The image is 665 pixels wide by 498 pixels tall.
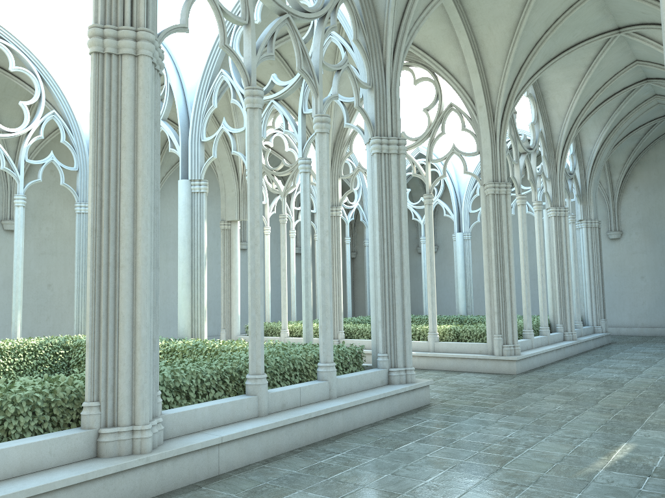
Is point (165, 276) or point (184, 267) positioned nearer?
point (184, 267)

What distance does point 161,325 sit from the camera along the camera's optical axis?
67.0 feet

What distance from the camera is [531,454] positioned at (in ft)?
19.2

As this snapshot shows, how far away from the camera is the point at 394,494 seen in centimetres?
474

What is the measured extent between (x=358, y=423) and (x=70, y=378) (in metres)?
3.48

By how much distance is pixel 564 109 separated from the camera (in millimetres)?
15681

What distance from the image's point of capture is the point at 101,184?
4995 mm

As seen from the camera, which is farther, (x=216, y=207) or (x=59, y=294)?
(x=216, y=207)

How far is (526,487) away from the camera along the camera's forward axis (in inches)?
190

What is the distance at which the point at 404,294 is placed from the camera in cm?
863

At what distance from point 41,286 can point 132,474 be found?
564 inches

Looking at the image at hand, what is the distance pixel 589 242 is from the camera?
18.9 meters

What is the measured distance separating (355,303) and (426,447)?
23.8 meters

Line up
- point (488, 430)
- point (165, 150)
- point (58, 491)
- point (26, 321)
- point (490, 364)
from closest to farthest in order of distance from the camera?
point (58, 491)
point (488, 430)
point (490, 364)
point (26, 321)
point (165, 150)

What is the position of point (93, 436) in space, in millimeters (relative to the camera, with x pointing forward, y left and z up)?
(4735, 1962, -1540)

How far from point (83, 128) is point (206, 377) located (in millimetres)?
10530

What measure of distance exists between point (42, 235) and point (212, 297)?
6.93m

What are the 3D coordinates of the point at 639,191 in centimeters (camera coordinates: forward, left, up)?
(2234, -1193, 223)

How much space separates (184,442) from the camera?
5177 millimetres

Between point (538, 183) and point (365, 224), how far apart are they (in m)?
9.34

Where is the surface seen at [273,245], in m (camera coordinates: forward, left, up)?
(25.38, 2.62, 0.16)

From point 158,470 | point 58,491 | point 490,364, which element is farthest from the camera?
point 490,364

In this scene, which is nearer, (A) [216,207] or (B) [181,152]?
(B) [181,152]
